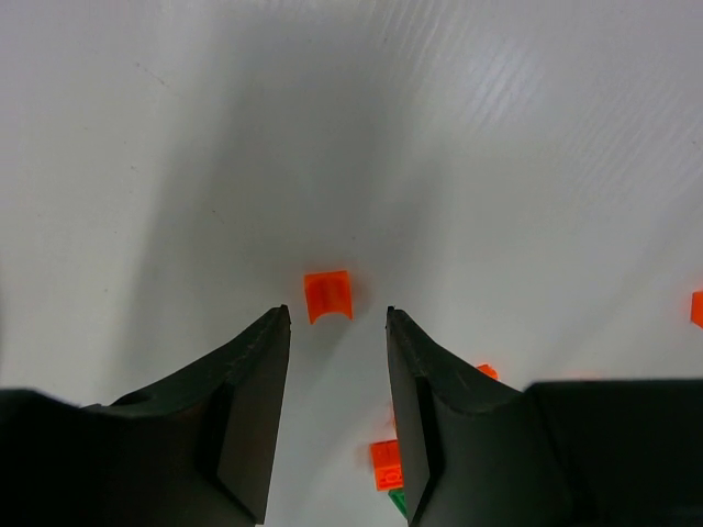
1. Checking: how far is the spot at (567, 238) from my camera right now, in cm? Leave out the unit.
16.2
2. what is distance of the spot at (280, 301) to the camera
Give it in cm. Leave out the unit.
16.0
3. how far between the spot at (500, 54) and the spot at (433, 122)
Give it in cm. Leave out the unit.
2.7
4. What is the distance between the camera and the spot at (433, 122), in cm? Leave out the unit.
13.6
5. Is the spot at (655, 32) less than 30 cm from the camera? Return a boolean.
true
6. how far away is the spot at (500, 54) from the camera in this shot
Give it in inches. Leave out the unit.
5.1
